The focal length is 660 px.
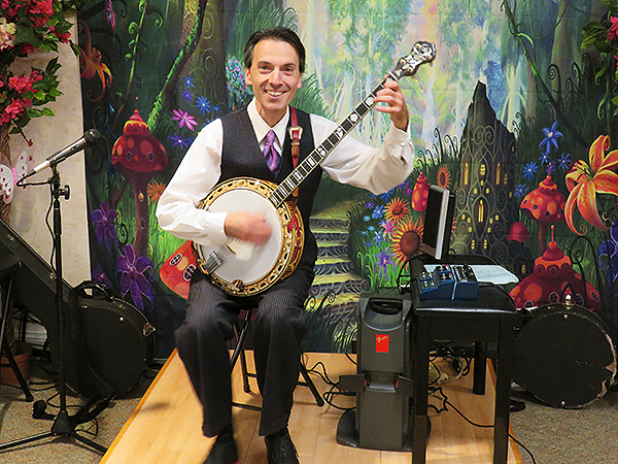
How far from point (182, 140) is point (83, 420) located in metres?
1.39

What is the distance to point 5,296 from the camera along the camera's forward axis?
9.59ft

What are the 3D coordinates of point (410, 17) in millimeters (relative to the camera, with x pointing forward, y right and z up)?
(3109, 481, 1018)

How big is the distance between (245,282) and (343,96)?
3.90ft

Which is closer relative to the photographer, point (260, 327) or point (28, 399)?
point (260, 327)

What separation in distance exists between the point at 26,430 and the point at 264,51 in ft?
6.12

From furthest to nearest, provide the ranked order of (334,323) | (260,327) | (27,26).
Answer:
(334,323), (27,26), (260,327)

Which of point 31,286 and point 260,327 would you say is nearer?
point 260,327

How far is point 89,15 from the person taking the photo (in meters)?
3.22

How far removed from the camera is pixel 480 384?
298 cm

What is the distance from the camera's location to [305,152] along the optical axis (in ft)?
8.62

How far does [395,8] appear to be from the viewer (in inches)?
122

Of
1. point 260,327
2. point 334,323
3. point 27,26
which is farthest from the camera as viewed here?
point 334,323

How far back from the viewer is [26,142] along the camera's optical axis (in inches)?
131

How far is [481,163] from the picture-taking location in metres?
3.21

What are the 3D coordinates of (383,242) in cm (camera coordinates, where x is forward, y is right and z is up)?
(331, 38, -5)

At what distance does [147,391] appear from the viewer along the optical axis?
2.96 metres

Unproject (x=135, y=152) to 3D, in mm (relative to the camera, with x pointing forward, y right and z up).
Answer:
(3318, -878, 404)

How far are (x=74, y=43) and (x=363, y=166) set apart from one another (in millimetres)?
1605

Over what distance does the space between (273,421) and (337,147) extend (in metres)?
1.12

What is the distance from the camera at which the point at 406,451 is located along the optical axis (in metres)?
2.49

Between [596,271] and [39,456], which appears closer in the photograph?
[39,456]

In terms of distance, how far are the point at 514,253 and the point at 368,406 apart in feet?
4.12
